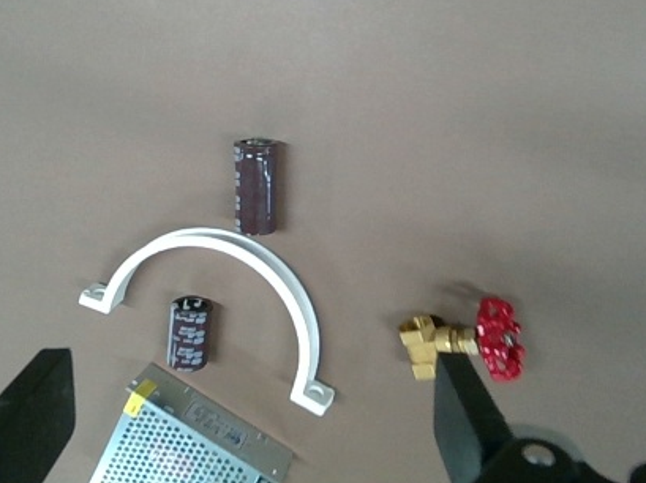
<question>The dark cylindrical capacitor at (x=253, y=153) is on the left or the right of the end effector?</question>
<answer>That's left.</answer>
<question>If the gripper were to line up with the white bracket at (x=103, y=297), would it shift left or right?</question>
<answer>The white bracket at (x=103, y=297)? left.</answer>
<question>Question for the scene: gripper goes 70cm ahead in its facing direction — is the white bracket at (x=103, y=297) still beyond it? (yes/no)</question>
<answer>No.</answer>
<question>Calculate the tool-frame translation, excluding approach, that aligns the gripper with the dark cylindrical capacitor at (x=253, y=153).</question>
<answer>Move 0.6in left and 1.6in up.</answer>
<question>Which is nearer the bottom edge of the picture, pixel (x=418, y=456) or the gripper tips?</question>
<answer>Pixel (x=418, y=456) is nearer the bottom of the picture than the gripper tips.</answer>
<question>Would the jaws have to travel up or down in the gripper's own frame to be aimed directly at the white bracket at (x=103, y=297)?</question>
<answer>It's down in the gripper's frame.</answer>
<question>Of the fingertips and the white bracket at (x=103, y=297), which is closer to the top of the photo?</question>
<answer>The white bracket at (x=103, y=297) is closer to the top edge than the fingertips.</answer>
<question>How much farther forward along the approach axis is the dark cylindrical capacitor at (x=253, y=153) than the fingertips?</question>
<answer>Close to 9.5in.</answer>
